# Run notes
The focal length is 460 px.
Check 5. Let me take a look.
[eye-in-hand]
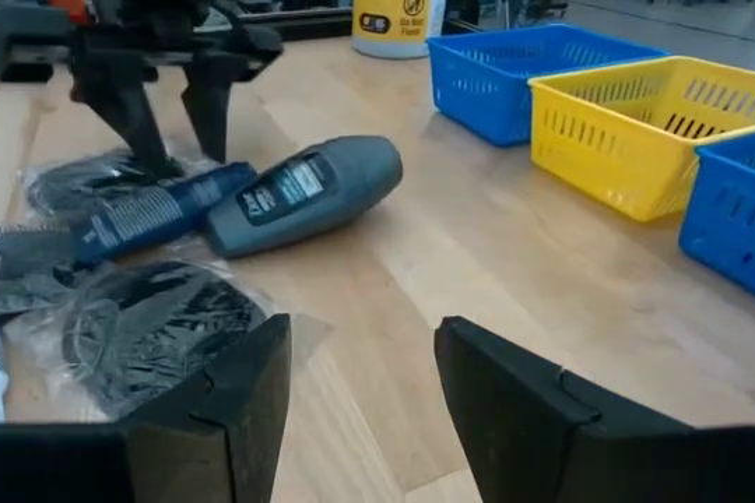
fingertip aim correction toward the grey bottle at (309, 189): left by 1.6 cm and up by 0.5 cm
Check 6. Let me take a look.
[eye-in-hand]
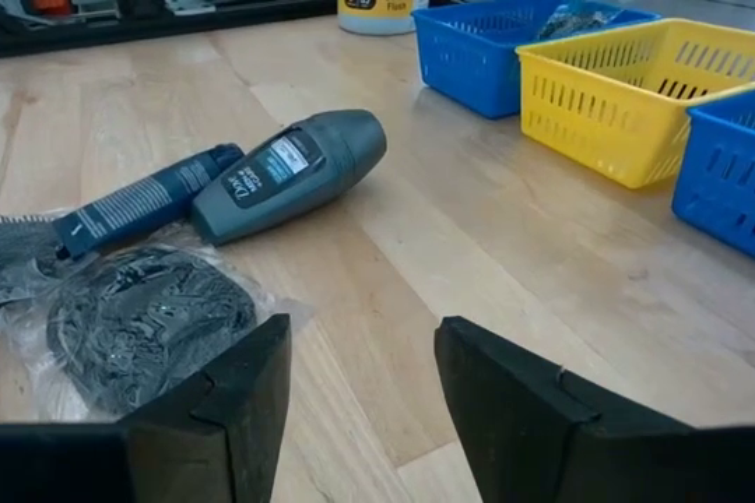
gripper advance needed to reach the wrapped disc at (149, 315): 6.4 cm
